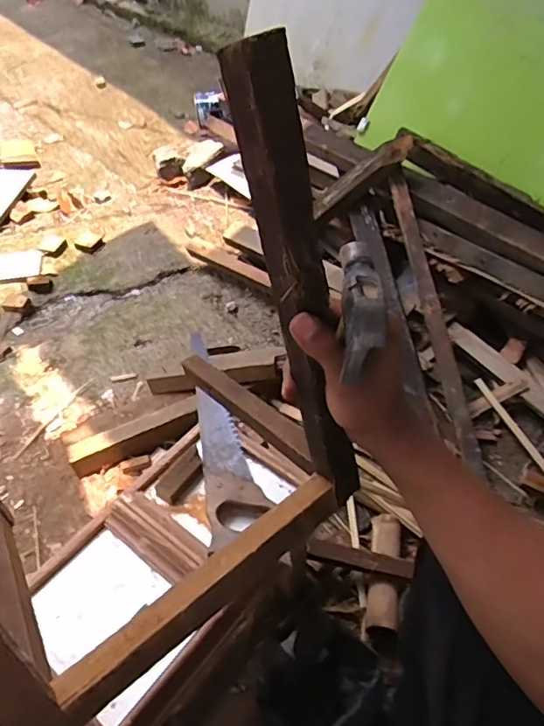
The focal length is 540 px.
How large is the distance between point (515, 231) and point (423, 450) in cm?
90.8

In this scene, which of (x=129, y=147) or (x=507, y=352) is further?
(x=129, y=147)

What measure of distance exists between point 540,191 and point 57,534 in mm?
1820

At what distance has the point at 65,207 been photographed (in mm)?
1664

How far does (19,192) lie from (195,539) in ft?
4.785

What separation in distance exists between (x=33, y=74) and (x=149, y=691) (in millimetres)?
2502

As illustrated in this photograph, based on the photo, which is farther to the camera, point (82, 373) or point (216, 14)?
point (216, 14)

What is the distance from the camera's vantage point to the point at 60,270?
4.863 ft

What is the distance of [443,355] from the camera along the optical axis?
1.068 m

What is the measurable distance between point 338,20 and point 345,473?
171.8cm

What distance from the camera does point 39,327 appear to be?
1372 millimetres

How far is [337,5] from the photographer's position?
1682mm

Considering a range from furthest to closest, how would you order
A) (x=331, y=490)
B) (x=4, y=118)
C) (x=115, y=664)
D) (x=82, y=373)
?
(x=4, y=118) > (x=82, y=373) > (x=331, y=490) > (x=115, y=664)

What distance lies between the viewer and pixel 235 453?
2.420 ft

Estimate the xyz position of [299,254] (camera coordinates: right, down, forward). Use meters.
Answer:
(0.017, -0.066, 0.331)

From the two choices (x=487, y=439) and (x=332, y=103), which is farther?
(x=332, y=103)

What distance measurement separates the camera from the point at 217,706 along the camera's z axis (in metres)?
0.805

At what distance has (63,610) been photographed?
2.034 feet

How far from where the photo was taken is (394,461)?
0.398m

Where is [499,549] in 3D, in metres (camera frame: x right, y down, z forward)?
(0.153, 0.125, 0.365)

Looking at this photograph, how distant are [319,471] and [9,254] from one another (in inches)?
54.04

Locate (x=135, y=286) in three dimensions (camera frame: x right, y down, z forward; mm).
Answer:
(-364, -203, 1443)

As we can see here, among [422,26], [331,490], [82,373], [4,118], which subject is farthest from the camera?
[4,118]
